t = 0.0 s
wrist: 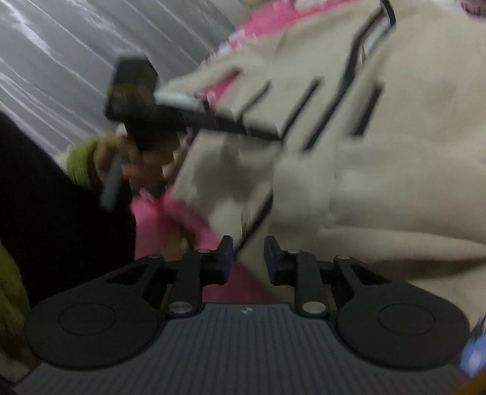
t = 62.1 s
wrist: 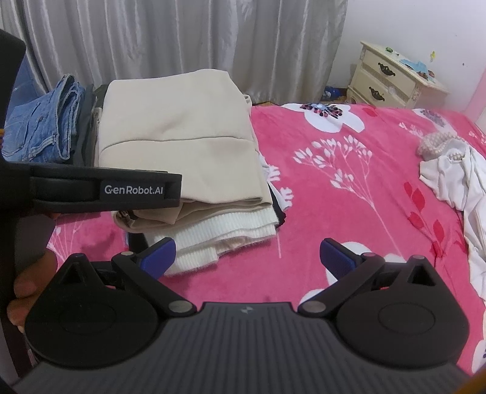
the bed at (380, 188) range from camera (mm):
439
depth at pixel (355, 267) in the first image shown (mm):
81
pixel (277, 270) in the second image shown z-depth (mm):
325
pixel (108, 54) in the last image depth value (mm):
1002
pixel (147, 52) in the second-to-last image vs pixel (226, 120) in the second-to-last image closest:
pixel (226, 120) in the second-to-last image
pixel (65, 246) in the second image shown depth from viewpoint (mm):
296
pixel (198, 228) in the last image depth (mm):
289
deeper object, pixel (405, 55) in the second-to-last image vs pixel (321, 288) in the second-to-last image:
pixel (405, 55) in the second-to-last image
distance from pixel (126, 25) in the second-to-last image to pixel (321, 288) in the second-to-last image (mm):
1596
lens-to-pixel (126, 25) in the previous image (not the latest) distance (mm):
960
